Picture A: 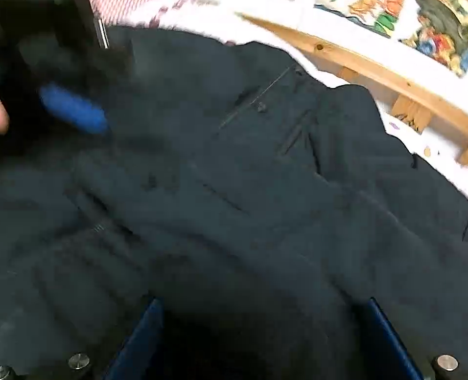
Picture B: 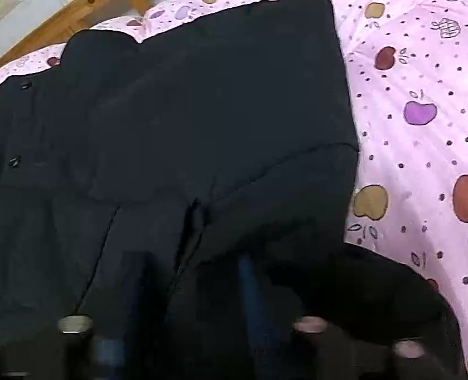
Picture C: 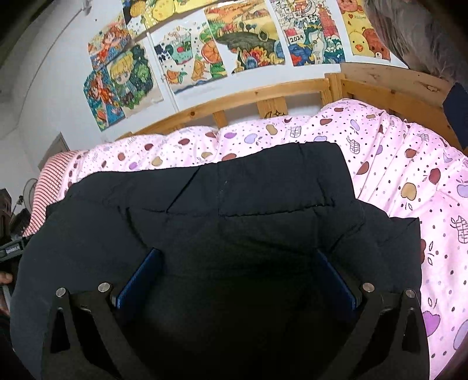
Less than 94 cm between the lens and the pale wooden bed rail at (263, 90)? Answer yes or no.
Yes.

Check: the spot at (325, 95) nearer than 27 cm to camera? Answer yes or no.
No.

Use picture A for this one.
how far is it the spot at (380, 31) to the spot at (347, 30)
Around 9.5 cm.

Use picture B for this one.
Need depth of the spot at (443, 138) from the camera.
Looks like 12.8 cm.

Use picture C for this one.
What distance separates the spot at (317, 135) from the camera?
Close to 18.7 cm.

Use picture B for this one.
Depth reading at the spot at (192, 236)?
Depth: 14.1 cm.

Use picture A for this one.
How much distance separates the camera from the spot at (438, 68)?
The spot at (438, 68) sits about 66.2 cm away.

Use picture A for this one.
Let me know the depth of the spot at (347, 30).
Depth: 73.1 cm.

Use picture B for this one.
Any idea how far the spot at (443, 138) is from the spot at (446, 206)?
3.2 cm or so.

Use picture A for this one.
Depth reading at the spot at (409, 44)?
I'd estimate 66.9 cm.

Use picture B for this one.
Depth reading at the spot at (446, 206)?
It's roughly 11.4 cm from the lens.

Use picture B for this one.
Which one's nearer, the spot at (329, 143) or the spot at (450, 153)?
the spot at (450, 153)

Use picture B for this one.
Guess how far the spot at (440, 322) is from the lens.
Close to 8.8 cm.

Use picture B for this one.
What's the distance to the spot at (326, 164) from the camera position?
I'd estimate 14.4 cm.

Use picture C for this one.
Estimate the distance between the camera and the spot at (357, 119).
Maybe 17.9 cm.

